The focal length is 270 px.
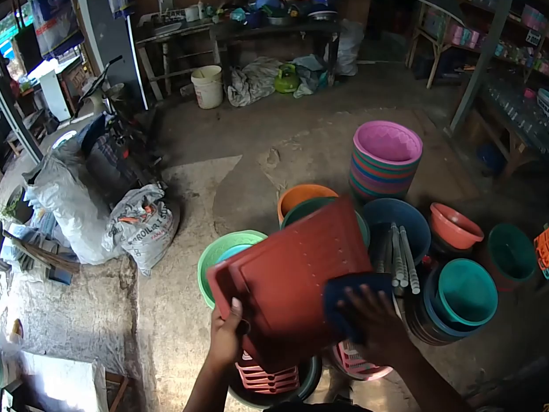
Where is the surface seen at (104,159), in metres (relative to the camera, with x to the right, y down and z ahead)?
(-1.180, -0.322, 1.580)

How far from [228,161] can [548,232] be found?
7.770ft

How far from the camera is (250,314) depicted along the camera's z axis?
47.5 centimetres

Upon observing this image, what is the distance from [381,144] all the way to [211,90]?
5.469 ft

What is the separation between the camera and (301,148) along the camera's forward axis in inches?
83.80

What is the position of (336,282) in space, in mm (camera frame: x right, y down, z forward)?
(116, 146, 490)

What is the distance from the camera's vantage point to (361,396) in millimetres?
1085

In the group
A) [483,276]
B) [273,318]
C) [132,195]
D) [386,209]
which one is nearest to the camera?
[273,318]

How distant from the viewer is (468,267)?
1001 mm

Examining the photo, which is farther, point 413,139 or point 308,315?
point 413,139

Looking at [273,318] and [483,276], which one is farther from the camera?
[483,276]

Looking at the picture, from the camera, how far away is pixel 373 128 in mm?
1541

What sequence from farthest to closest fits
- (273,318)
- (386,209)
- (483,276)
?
(386,209) > (483,276) > (273,318)

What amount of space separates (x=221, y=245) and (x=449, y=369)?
4.701 feet

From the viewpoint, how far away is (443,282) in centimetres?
98.9

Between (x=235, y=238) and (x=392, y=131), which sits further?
(x=392, y=131)

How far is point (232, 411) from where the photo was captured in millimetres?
1102

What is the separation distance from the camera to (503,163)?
161.7 centimetres

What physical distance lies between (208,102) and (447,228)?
2.25m

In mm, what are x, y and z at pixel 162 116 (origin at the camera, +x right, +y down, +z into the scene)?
(-1161, -898, 2498)

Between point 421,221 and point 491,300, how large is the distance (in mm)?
555

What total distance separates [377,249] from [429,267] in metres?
0.35

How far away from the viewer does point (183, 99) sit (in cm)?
256.0
